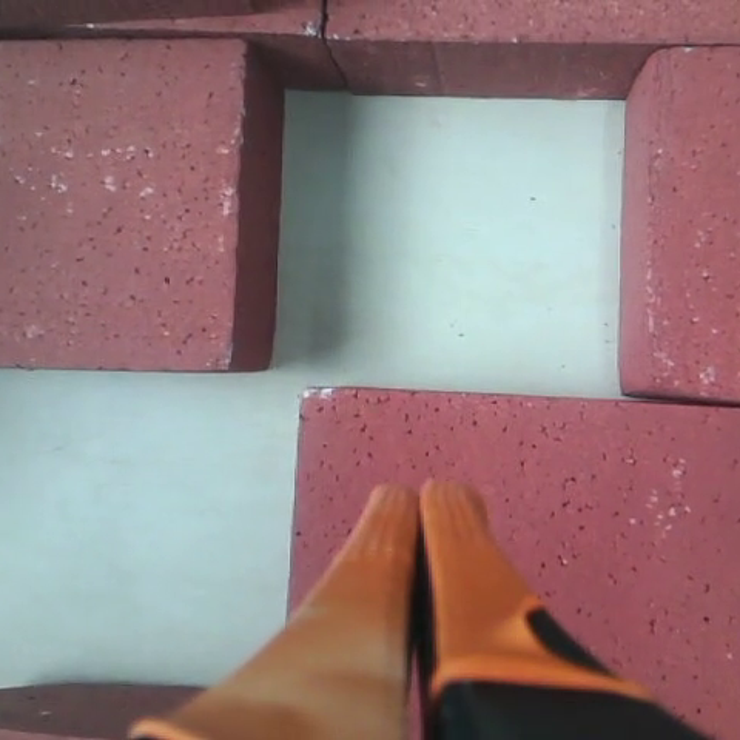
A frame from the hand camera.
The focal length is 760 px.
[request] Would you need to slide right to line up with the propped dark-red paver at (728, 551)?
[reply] yes
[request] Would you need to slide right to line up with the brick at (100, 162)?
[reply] no
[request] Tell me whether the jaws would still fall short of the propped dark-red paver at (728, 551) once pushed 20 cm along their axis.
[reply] no
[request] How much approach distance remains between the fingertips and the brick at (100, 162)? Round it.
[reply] Still 18 cm.
